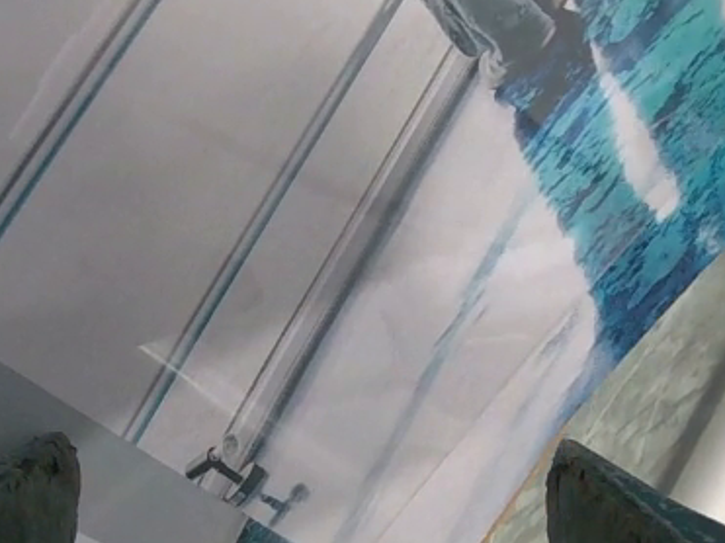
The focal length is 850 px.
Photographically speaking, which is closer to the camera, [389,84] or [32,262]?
[32,262]

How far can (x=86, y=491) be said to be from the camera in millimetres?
153

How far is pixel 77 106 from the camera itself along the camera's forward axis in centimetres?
13.5

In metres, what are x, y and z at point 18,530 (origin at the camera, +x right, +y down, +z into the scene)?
(-0.050, 0.037, 0.118)

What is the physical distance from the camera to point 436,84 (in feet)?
0.60

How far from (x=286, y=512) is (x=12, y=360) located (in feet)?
0.25

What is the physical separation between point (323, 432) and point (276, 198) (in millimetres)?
56

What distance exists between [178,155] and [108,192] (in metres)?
0.01

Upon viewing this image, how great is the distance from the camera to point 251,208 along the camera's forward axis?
6.32 inches

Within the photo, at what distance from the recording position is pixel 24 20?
0.13 m

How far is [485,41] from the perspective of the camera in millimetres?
189

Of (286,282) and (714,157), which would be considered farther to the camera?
(714,157)

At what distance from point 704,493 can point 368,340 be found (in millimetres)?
174

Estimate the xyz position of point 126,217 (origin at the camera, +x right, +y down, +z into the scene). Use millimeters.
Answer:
(-41, -9, 145)

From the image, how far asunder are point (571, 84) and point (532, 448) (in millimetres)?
102

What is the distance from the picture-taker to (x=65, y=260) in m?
0.14

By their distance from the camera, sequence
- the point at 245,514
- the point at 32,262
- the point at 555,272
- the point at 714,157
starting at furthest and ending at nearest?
the point at 714,157, the point at 555,272, the point at 245,514, the point at 32,262

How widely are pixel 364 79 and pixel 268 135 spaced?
24mm

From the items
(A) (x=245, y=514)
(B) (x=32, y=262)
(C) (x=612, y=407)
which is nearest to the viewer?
(B) (x=32, y=262)

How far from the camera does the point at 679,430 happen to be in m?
0.31

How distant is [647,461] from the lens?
30.2 centimetres

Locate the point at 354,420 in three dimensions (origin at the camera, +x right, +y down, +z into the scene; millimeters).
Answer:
(-2, 35, 194)

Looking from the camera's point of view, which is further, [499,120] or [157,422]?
[499,120]
